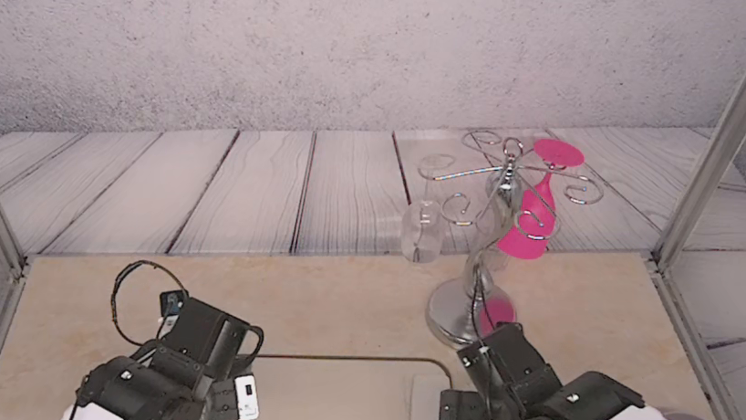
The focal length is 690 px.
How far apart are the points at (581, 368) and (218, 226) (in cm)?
65.2
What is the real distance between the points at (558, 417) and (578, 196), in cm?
44.0
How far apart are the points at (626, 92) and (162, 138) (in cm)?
71.3
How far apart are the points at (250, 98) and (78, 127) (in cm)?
27.5
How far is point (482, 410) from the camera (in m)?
0.756
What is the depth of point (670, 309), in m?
1.188
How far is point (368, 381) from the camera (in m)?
1.071
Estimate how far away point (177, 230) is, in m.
1.234
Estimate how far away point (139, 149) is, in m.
1.112
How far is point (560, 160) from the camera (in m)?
0.985
